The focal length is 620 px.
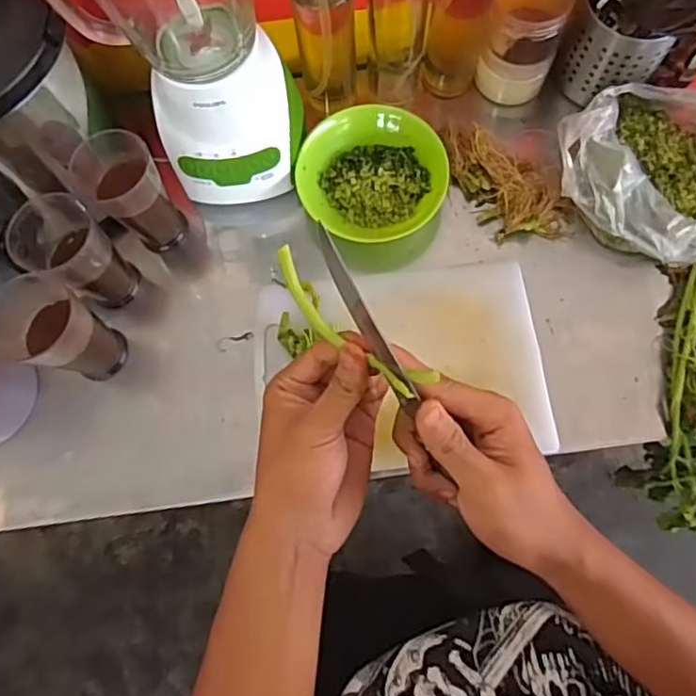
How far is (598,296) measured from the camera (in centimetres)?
69.7

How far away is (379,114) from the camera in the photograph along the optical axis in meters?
0.66

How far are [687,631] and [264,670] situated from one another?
241 millimetres

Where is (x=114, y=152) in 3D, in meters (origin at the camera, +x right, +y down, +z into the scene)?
(-0.259, -0.219, 0.650)

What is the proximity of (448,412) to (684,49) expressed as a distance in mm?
565

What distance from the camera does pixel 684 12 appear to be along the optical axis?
532mm

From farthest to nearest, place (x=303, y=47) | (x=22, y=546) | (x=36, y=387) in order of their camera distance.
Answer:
(x=22, y=546) > (x=36, y=387) > (x=303, y=47)

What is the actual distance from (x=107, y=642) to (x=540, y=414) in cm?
113.3

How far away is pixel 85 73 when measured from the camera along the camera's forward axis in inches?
23.21

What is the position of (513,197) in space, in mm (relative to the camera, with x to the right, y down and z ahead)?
(188, -174, 678)

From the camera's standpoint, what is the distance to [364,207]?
69.8 centimetres

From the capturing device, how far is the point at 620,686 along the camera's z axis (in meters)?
0.41

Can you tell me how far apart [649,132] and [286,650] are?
60.7cm

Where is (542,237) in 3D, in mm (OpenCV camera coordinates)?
(230, -135, 718)

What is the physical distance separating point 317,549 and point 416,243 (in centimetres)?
46.5

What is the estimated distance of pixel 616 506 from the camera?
1.39 meters

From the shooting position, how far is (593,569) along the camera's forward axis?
393 millimetres

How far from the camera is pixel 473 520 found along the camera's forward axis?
0.39m

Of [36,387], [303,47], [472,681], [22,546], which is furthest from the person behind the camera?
[22,546]

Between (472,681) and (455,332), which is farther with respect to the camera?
(455,332)

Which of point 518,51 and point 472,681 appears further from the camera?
point 518,51

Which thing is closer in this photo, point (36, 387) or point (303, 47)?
point (303, 47)

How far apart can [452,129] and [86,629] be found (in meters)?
1.26
